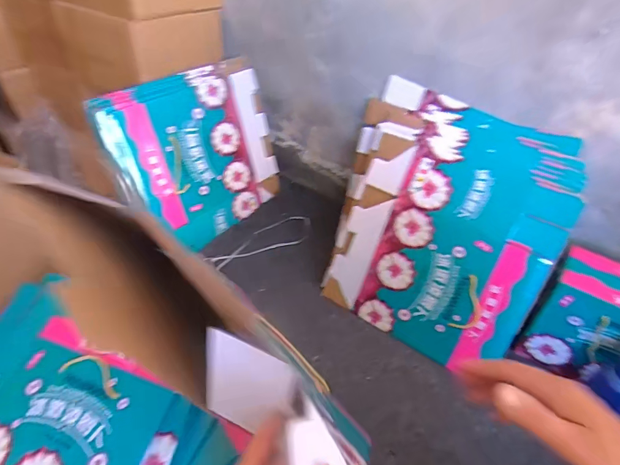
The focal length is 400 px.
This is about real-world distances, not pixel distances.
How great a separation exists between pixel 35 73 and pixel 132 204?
2.510 ft

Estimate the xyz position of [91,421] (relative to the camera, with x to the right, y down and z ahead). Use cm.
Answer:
(-37.1, 32.1, 67.2)

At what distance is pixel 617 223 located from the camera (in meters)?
0.926

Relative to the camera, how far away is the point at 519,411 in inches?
11.04

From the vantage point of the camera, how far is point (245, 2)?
42.94 inches

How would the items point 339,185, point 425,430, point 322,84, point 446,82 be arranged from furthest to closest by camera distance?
point 339,185, point 322,84, point 446,82, point 425,430

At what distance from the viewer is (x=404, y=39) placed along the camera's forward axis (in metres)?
0.927

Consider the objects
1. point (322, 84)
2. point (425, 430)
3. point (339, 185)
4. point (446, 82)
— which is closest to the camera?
point (425, 430)

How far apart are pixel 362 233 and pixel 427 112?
340 mm

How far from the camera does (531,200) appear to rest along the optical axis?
846 millimetres

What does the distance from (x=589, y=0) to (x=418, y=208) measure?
506 millimetres

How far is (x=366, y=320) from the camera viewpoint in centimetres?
105.3

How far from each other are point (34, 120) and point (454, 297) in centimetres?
139.9

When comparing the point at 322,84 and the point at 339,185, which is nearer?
the point at 322,84

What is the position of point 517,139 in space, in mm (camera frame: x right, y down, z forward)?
(471, -212, 900)

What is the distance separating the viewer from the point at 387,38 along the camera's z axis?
3.102ft

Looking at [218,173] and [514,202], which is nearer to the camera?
[514,202]

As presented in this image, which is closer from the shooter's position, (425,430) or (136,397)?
(136,397)

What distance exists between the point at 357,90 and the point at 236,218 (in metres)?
0.531

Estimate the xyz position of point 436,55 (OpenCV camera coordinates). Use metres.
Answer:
(0.290, -0.407, 0.909)

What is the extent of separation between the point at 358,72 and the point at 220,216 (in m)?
0.573

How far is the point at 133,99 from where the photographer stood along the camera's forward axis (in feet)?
3.123

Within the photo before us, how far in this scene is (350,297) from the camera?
1.064 metres
